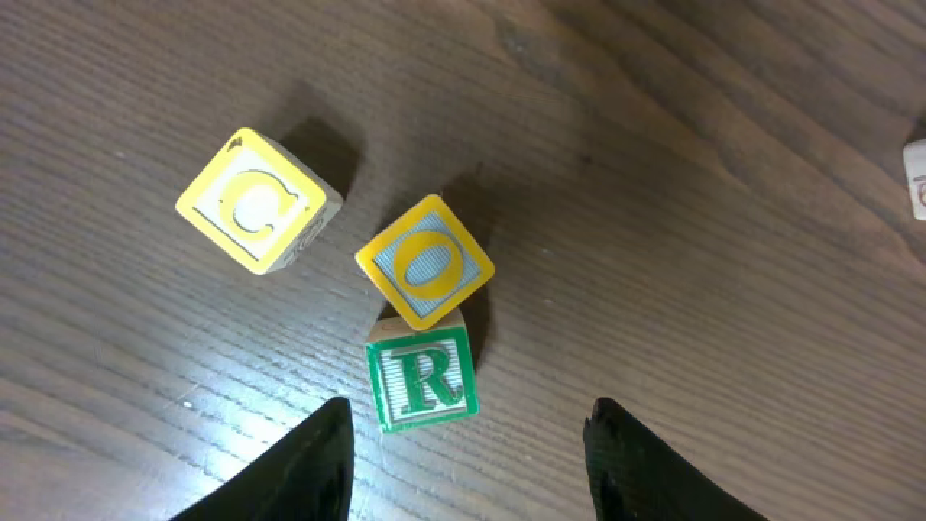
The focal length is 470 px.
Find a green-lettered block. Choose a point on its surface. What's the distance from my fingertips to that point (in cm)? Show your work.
Where the fingertips would meet: pixel (461, 428), depth ≈ 9.5 cm
Green-lettered block: pixel (423, 377), depth ≈ 13.6 cm
Ahead = object depth - fingertip depth = 13.6 - 9.5 = 4.1 cm
Right of the fingertips ≈ -1.1 cm
Down from the fingertips ≈ -0.1 cm
Total distance = sqrt(ahead^2 + right^2 + down^2) = sqrt(4.1^2 + (-1.1)^2 + (-0.1)^2) = 4.2 cm
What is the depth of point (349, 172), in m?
0.16
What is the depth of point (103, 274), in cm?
15.4
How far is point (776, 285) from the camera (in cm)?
17.8
